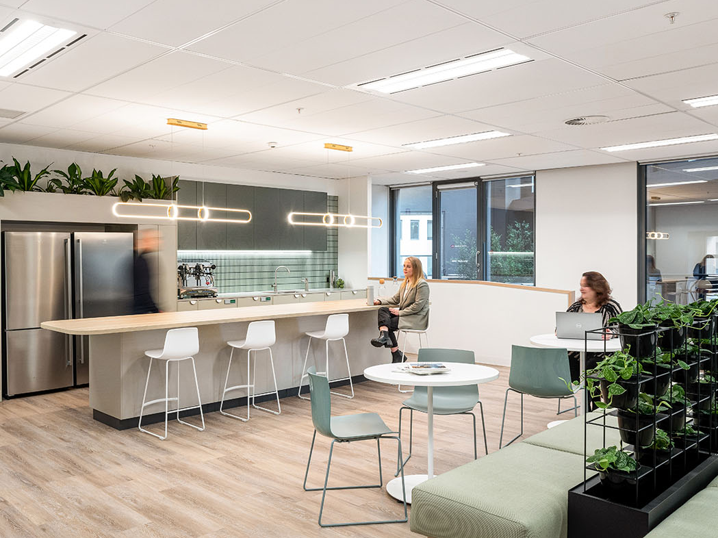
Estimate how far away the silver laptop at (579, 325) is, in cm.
493.4
